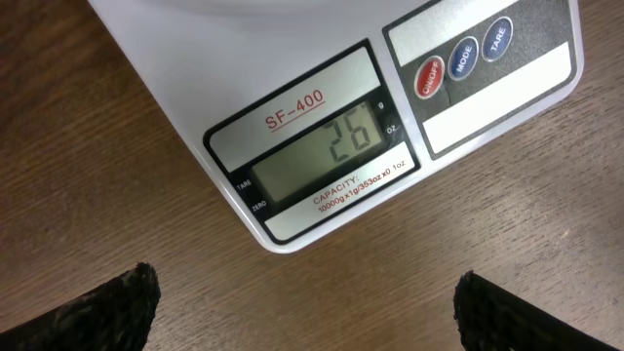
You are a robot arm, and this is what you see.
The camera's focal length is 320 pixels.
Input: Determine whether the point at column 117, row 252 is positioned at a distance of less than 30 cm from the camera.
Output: Yes.
